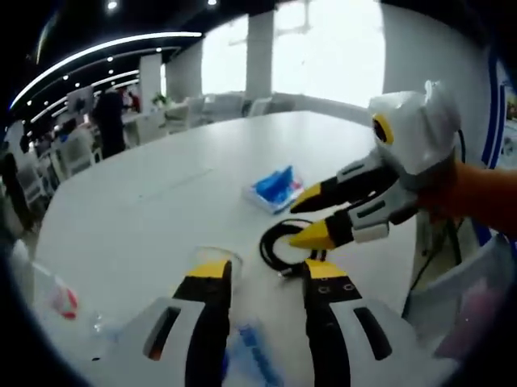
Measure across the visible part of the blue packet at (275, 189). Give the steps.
Physical size ≈ 8.6 cm
Opposite edges: (266, 176), (287, 207)
Size in the image = √((287 − 266)² + (207 − 176)²) = 37 px
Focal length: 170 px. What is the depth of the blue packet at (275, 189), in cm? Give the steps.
Depth = focal length × physical size ÷ size in the image = 170 × 8.6 ÷ 37 = 39.5 cm
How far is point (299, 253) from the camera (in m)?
0.266
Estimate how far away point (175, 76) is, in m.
4.191
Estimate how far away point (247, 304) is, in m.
0.190
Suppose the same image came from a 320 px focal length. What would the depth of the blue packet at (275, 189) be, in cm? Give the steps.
Depth = focal length × physical size ÷ size in the image = 320 × 8.6 ÷ 37 = 74.4 cm
